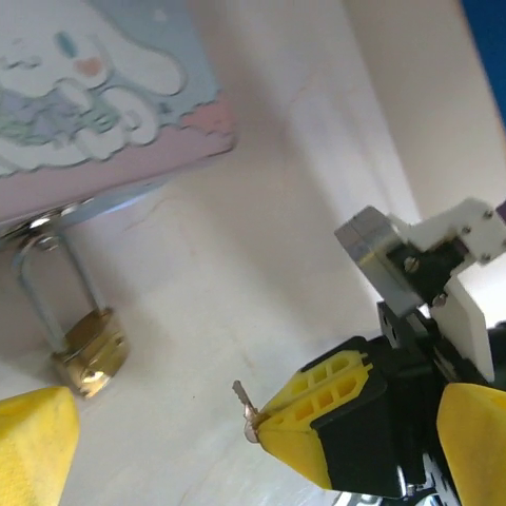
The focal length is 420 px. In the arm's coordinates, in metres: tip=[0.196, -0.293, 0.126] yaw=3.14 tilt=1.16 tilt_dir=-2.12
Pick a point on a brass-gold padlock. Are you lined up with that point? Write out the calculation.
Brass-gold padlock: pixel (90, 358)
Spot straight below the gripper: (41, 426)
Error right in the picture ≈ 0.005 m
Error up in the picture ≈ 0.024 m
Picture right, in the arm's axes = (cos(yaw), sin(yaw)) = (cos(3.14), sin(3.14)) = (-1.000, 0.002)
Picture up, in the arm's axes = (-sin(yaw), cos(yaw)) = (-0.002, -1.000)
Move = error right · picture right + error up · picture up = 0.005 · (-1.000, 0.002) + 0.024 · (-0.002, -1.000) = (-0.005, -0.024) m
Goal = tip + move = (0.196, -0.293) + (-0.005, -0.024) = (0.191, -0.317) m
Distance to move = √((-0.005)² + (-0.024)²) = 0.025 m
Lined up (within 0.02 m)? 0.025 ≥ 0.02, so no
